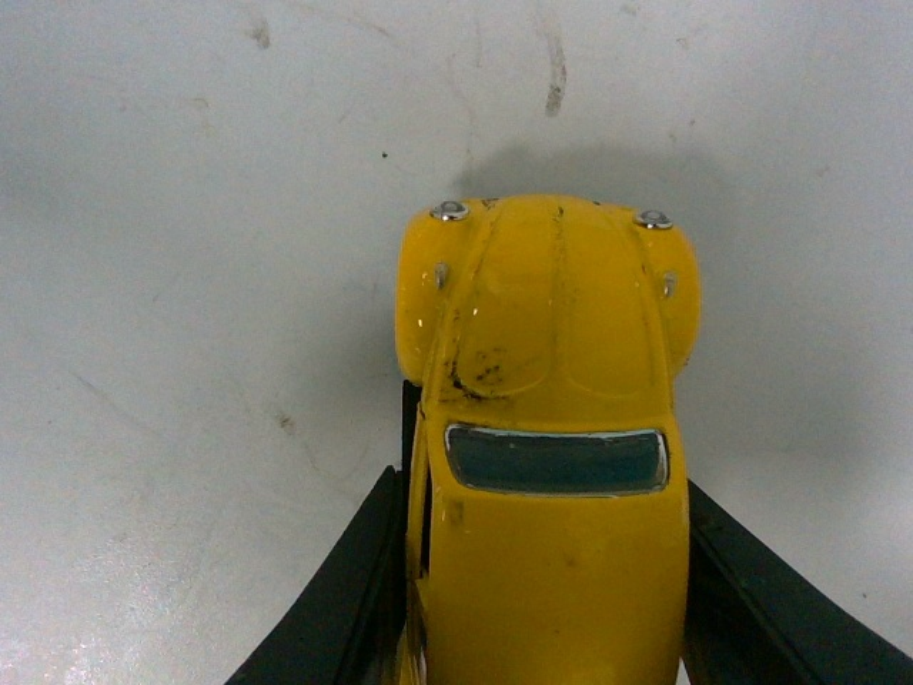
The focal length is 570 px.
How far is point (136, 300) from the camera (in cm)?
10.1
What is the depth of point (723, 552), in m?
0.071
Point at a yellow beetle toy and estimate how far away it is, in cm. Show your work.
Position in the image: (549, 428)
Edges: (414, 440), (679, 440)
Size in pixels = 679 − 414 = 265 px
True size ≈ 3.6 cm
Distance = focal length × true size / size in pixels = 570 × 3.6 / 265 = 7.7 cm
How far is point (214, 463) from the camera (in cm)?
10.4
